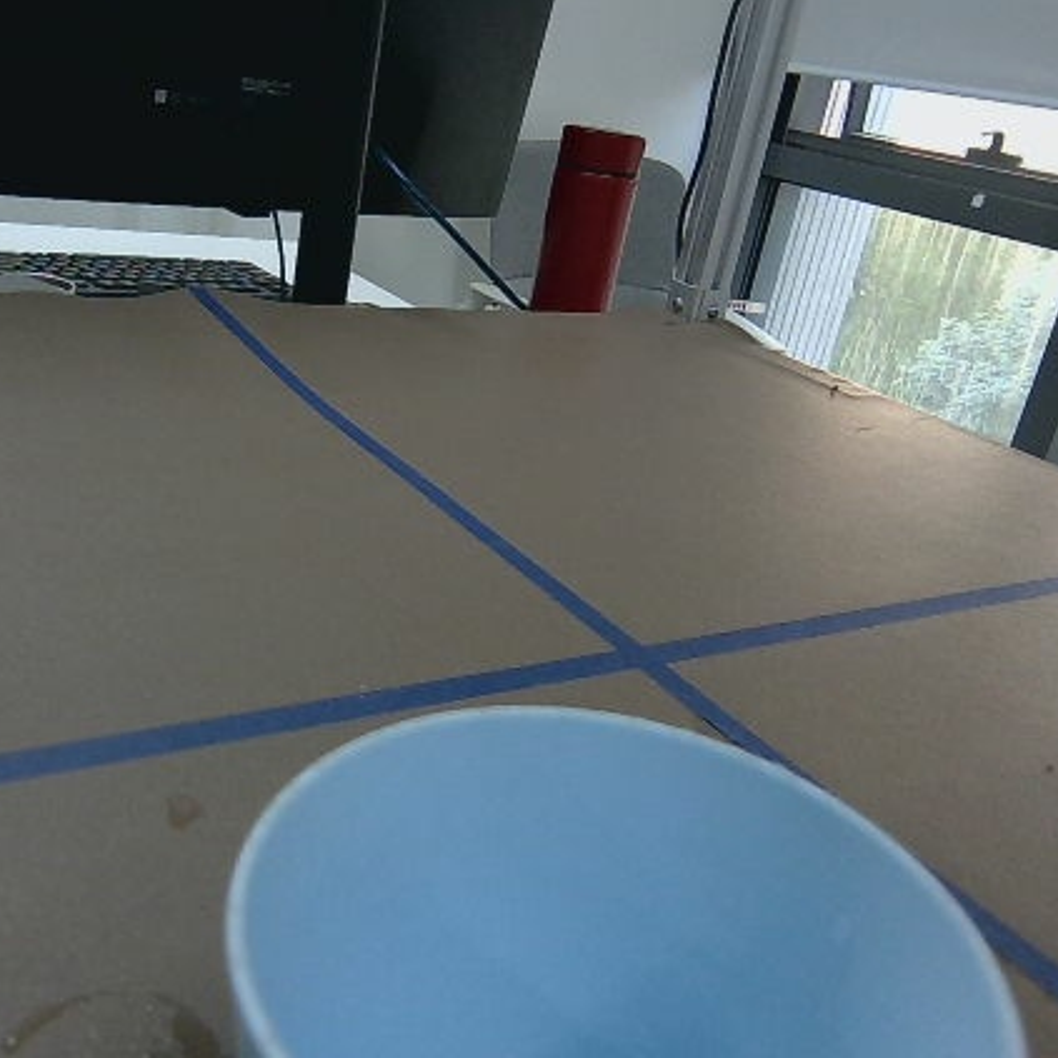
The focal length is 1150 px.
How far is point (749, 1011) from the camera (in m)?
0.15
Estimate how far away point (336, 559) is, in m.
0.39
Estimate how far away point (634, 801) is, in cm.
16.0
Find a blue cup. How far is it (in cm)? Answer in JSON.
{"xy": [759, 934], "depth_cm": 15.3}
